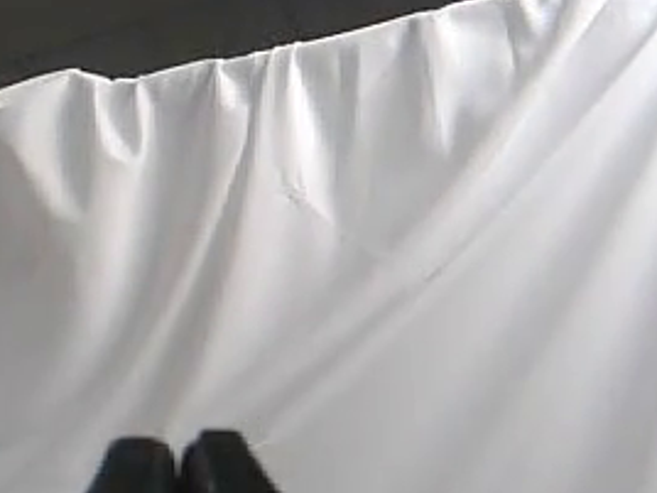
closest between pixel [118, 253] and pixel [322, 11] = Pixel [118, 253].
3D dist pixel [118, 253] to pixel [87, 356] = 60mm.
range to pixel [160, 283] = 661mm.
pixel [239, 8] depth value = 3042mm.
